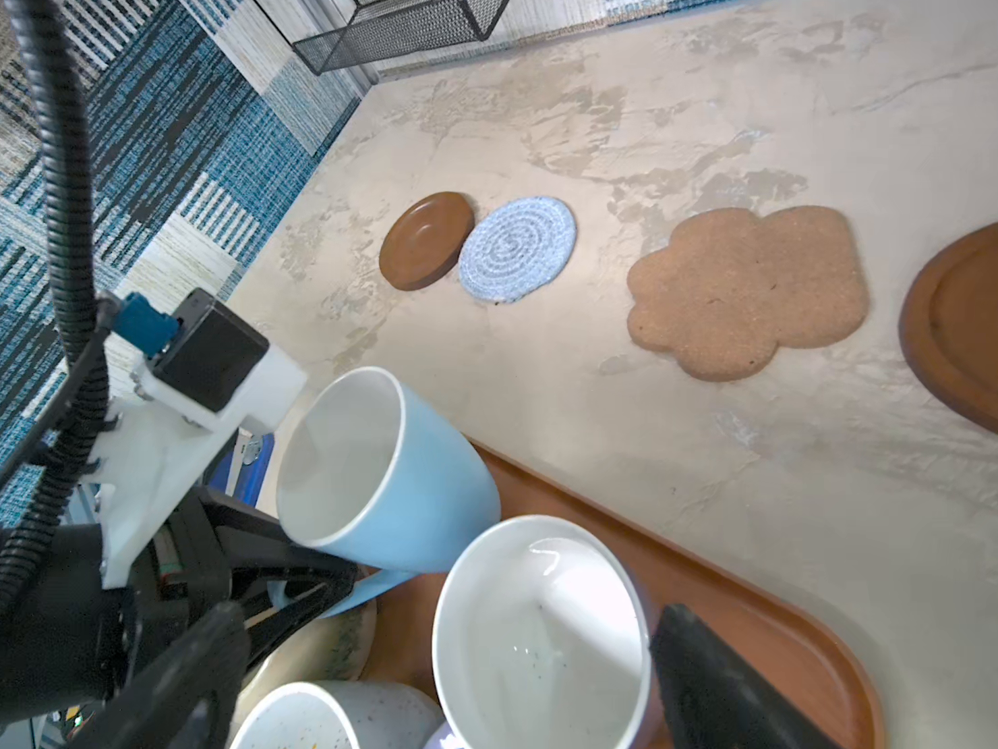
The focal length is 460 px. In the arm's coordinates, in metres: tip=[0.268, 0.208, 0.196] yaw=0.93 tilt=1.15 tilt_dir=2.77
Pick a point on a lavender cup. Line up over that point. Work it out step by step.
Lavender cup: at (539, 650)
Going straight down, the gripper lands at: (627, 677)
Error right in the picture: about -0.040 m
Error up in the picture: about 0.012 m
Picture right, in the arm's axes = (cos(yaw), sin(yaw)) = (cos(0.93), sin(0.93)) = (0.598, 0.802)
Picture up, in the arm's axes = (-sin(yaw), cos(yaw)) = (-0.802, 0.598)
Move = error right * picture right + error up * picture up = -0.040 * (0.598, 0.802) + 0.012 * (-0.802, 0.598) = (-0.034, -0.025) m
New position = tip + move = (0.268, 0.208) + (-0.034, -0.025) = (0.234, 0.183) m
Length of the move = sqrt((-0.034)^2 + (-0.025)^2) = 0.042 m
Lined up before the move (within 0.02 m)? 0.042 >= 0.02, so no
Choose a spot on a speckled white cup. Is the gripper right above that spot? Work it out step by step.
Speckled white cup: at (301, 741)
Going straight down, the gripper lands at: (627, 677)
Error right in the picture: about -0.150 m
Error up in the picture: about -0.022 m
Picture right, in the arm's axes = (cos(yaw), sin(yaw)) = (cos(0.93), sin(0.93)) = (0.598, 0.802)
Picture up, in the arm's axes = (-sin(yaw), cos(yaw)) = (-0.802, 0.598)
Move = error right * picture right + error up * picture up = -0.150 * (0.598, 0.802) + (-0.022) * (-0.802, 0.598) = (-0.072, -0.133) m
New position = tip + move = (0.268, 0.208) + (-0.072, -0.133) = (0.196, 0.075) m
Length of the move = sqrt((-0.072)^2 + (-0.133)^2) = 0.151 m
Lined up (within 0.02 m)? 0.151 >= 0.02, so no
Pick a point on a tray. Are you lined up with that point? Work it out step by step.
Tray: at (791, 650)
Going straight down, the gripper lands at: (627, 677)
Error right in the picture: about 0.070 m
Error up in the picture: about 0.008 m
Picture right, in the arm's axes = (cos(yaw), sin(yaw)) = (cos(0.93), sin(0.93)) = (0.598, 0.802)
Picture up, in the arm's axes = (-sin(yaw), cos(yaw)) = (-0.802, 0.598)
Move = error right * picture right + error up * picture up = 0.070 * (0.598, 0.802) + 0.008 * (-0.802, 0.598) = (0.035, 0.061) m
New position = tip + move = (0.268, 0.208) + (0.035, 0.061) = (0.303, 0.269) m
Length of the move = sqrt(0.035^2 + 0.061^2) = 0.070 m
Lined up (within 0.02 m)? 0.070 >= 0.02, so no
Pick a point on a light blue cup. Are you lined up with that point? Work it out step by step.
Light blue cup: at (412, 481)
Going straight down, the gripper lands at: (627, 677)
Error right in the picture: about -0.051 m
Error up in the picture: about 0.064 m
Picture right, in the arm's axes = (cos(yaw), sin(yaw)) = (cos(0.93), sin(0.93)) = (0.598, 0.802)
Picture up, in the arm's axes = (-sin(yaw), cos(yaw)) = (-0.802, 0.598)
Move = error right * picture right + error up * picture up = -0.051 * (0.598, 0.802) + 0.064 * (-0.802, 0.598) = (-0.082, -0.003) m
New position = tip + move = (0.268, 0.208) + (-0.082, -0.003) = (0.186, 0.205) m
Length of the move = sqrt((-0.082)^2 + (-0.003)^2) = 0.082 m
Lined up (within 0.02 m)? 0.082 >= 0.02, so no
